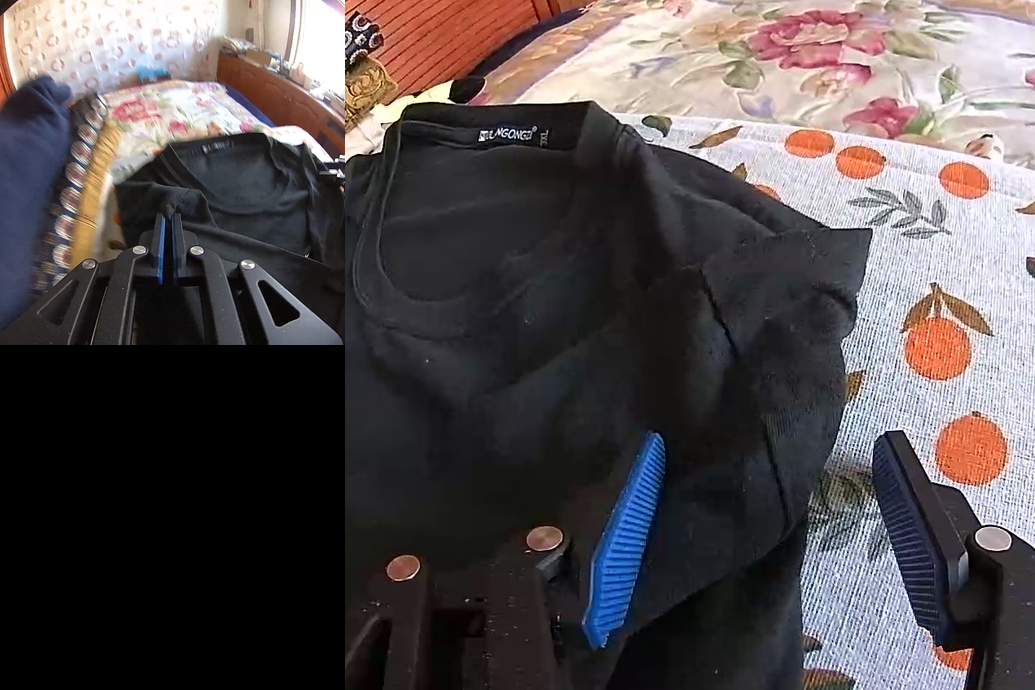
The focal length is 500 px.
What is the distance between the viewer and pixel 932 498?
0.08 meters

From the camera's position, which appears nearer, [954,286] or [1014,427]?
[1014,427]

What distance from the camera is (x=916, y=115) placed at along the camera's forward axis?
551 mm

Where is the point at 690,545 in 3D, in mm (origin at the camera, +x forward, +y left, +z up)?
(108, 1, -45)

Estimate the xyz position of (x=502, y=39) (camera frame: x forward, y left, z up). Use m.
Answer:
(0.935, 0.455, 0.666)

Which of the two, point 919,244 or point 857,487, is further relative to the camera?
point 919,244

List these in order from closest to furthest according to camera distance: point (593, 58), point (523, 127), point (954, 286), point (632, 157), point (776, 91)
point (954, 286), point (632, 157), point (523, 127), point (776, 91), point (593, 58)

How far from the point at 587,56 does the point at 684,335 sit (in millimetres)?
837

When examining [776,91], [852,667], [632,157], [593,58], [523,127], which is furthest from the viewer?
[593,58]

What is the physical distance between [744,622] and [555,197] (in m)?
0.16

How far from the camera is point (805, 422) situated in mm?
117

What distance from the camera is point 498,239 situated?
18.4 centimetres

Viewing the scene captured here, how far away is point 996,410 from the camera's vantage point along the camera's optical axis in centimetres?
12.7

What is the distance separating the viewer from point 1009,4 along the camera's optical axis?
2.245 ft

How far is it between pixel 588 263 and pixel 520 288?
0.03 m

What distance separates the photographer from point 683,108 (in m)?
0.66

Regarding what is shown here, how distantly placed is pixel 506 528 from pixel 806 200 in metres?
0.16

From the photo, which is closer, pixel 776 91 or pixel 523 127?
pixel 523 127

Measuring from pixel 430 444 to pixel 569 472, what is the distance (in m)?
0.06

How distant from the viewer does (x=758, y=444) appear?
0.11 meters

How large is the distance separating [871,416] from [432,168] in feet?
0.75

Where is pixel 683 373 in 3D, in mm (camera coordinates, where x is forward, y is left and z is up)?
(126, 2, -7)

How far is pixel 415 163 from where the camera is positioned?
0.22 metres
